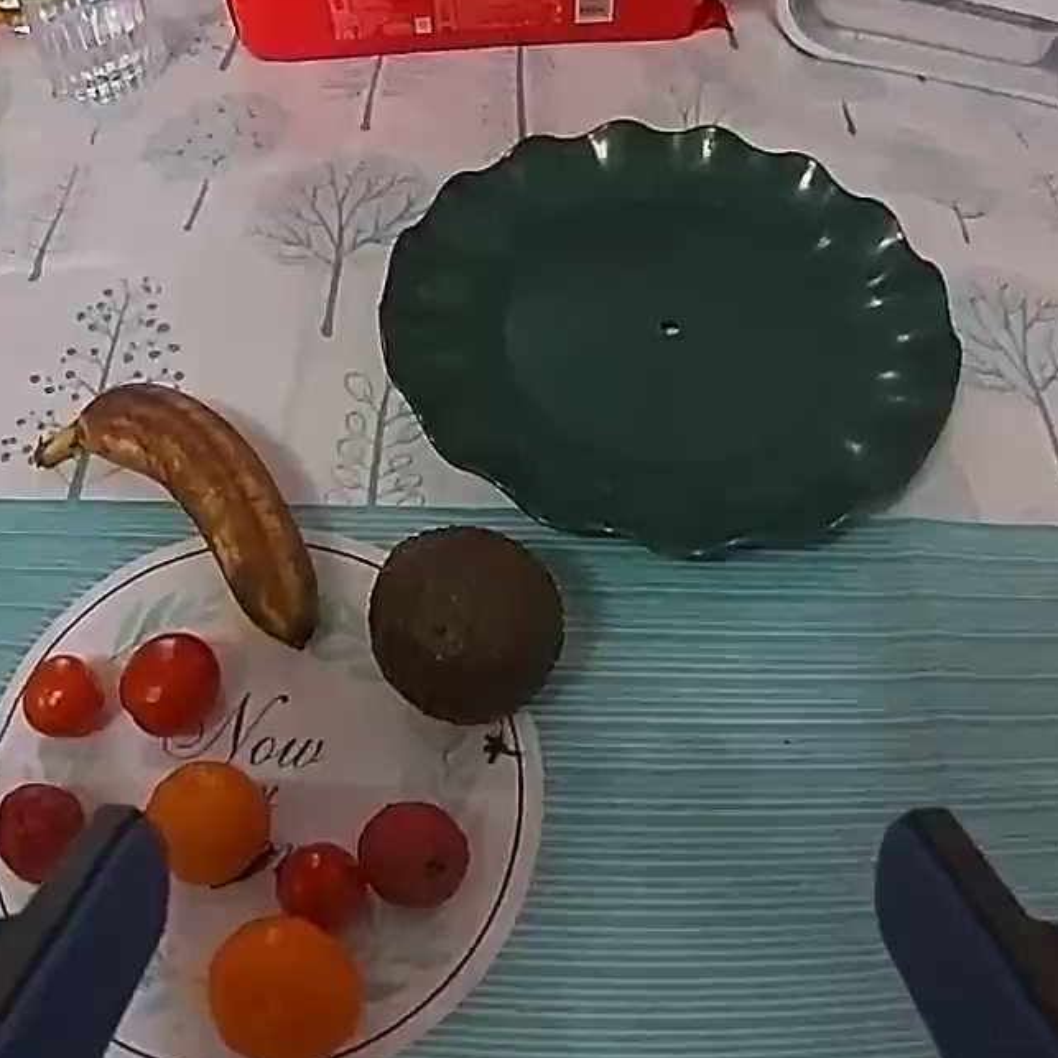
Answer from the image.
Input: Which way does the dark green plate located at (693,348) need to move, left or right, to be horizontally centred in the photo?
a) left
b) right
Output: a)
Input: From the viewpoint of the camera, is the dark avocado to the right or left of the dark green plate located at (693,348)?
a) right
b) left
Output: b)
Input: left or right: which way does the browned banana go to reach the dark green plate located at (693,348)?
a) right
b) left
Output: a)
